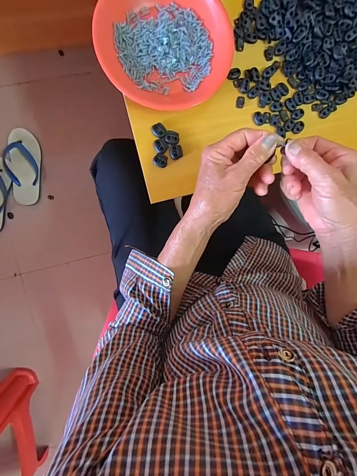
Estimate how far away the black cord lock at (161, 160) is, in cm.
38.0
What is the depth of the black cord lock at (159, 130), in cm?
38.0
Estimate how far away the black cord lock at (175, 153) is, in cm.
38.4
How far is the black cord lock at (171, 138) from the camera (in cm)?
38.2
